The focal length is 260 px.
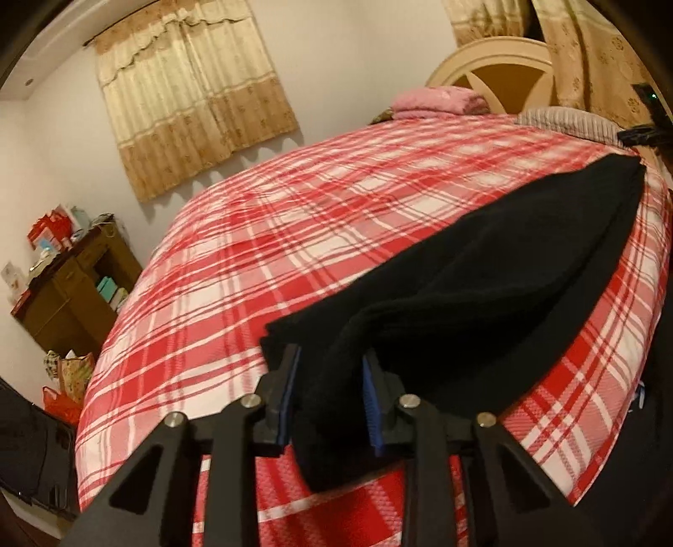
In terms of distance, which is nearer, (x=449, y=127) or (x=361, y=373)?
(x=361, y=373)

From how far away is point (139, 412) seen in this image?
149mm

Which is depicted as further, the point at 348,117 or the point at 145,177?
the point at 348,117

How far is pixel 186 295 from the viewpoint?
0.923 ft

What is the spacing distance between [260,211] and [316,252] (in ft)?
0.800

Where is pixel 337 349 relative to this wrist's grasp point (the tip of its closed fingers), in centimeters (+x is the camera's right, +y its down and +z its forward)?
(0.5, -0.7, -1.8)

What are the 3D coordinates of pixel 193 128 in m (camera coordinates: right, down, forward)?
(-1.057, -1.250, 1.535)

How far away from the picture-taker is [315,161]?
0.755m

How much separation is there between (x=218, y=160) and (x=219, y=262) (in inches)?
72.60

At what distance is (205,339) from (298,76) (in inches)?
92.70

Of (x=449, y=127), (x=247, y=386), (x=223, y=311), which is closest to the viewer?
(x=247, y=386)

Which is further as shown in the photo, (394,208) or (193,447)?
(394,208)

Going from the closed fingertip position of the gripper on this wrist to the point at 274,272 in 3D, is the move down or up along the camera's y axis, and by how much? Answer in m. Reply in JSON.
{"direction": "up", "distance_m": 0.051}

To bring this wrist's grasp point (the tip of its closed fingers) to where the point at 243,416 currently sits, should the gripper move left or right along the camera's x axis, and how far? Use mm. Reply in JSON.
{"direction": "left", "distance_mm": 26}

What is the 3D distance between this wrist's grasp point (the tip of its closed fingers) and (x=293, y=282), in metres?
0.134

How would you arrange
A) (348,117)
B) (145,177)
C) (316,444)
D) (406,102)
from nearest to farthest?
1. (316,444)
2. (406,102)
3. (145,177)
4. (348,117)

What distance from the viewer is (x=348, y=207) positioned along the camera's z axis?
1.256ft

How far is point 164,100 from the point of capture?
131.3 centimetres

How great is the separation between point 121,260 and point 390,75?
2.782 meters

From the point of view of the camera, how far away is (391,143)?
0.728 meters

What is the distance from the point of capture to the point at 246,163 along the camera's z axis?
1.908 meters

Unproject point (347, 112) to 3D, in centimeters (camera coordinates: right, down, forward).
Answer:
(17.6, -160.3, 196.0)

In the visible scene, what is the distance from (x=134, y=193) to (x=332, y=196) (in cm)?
206.4

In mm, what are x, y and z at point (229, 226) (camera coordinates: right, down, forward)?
(-180, -112, 441)

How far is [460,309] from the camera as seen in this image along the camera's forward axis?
125 mm

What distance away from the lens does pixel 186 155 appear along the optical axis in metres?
1.630

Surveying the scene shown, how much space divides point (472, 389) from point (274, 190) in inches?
23.25
